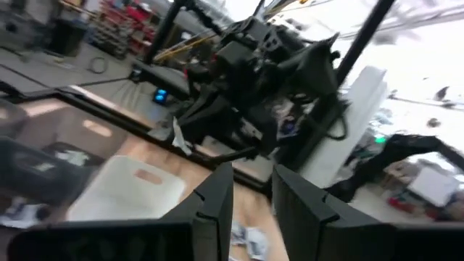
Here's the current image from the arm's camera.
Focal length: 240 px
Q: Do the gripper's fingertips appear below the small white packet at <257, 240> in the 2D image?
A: No.
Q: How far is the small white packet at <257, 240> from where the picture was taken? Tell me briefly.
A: I'd say 49.1 centimeters.
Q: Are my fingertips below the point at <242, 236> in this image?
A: No.
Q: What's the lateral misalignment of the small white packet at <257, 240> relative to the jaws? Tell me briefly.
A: 3.7 centimeters to the right, more or less.
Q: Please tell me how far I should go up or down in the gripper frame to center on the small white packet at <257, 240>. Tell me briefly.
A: Nudge it 32.4 centimeters down.
